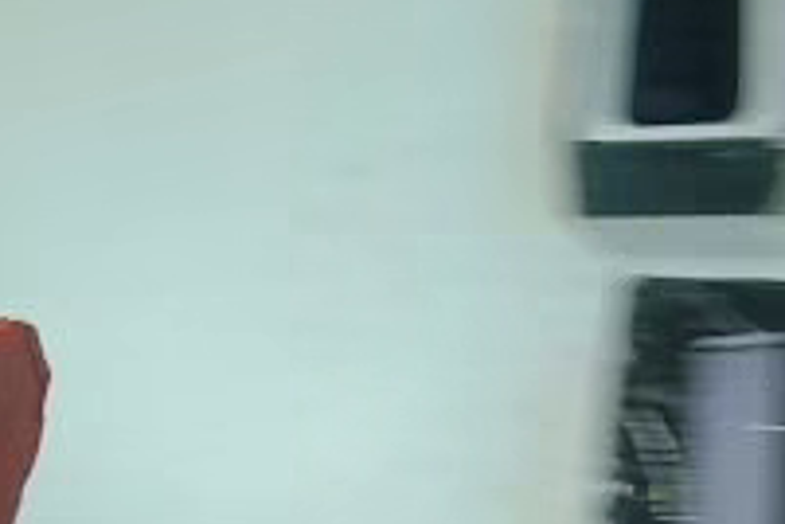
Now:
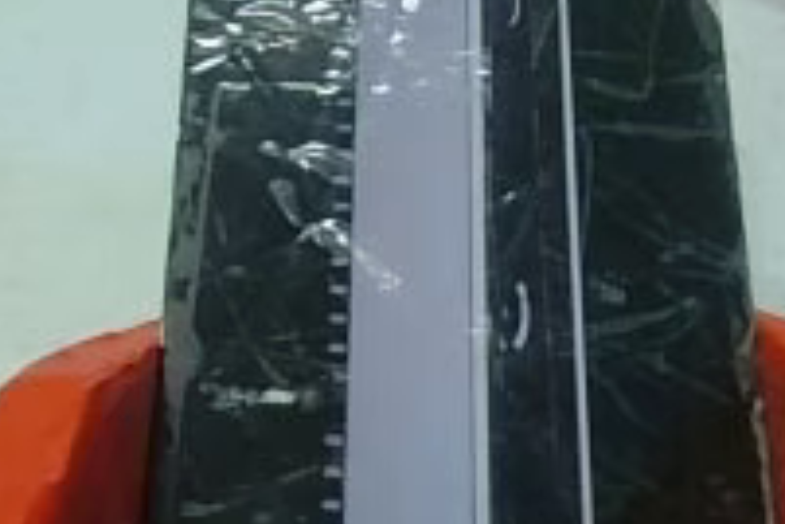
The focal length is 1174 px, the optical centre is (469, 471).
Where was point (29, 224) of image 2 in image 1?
[412, 86]
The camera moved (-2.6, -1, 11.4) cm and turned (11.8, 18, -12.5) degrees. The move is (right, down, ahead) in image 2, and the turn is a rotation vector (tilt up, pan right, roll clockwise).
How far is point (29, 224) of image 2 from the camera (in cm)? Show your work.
Same point in image 1: (412, 86)
Lens distortion: small
With the camera's turn undone = (412, 86) rotated by (-11.8, -18, 12.5) degrees = (99, 283)
Shift in x = 99 - 29 = 70 px
Pixels from centre = 99 - 469 = -370 px
Depth = (focal length · move right - pixels from centre · move ahead) / shift = (1174 · (-2.6) - (-370) · 11.4) / 70 = (-3052.4 - (-4218)) / 70 = 1165.6 / 70 = 16.7 cm
